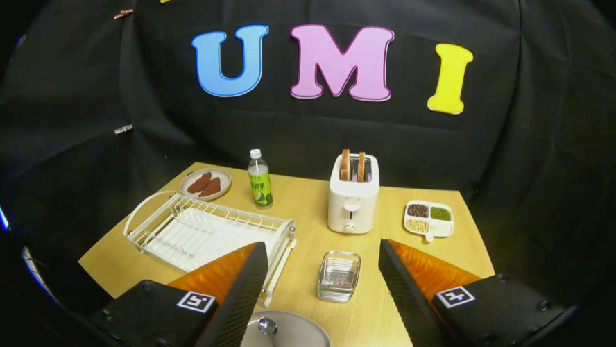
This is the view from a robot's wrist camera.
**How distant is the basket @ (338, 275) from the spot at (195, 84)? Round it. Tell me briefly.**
90 centimeters or so.

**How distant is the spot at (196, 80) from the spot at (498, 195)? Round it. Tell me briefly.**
140 centimeters or so.

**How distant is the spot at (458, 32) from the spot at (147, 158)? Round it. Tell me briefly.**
152 centimeters or so.

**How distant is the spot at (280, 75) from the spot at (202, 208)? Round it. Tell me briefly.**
56 centimeters or so.

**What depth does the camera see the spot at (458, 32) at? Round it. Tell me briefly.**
Its depth is about 51 centimeters.

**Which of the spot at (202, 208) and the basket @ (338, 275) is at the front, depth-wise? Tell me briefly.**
The basket @ (338, 275) sits closer.

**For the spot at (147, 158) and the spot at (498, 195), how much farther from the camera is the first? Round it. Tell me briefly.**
22 centimeters behind.

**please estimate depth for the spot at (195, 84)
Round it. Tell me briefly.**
I'd say 77 centimeters.

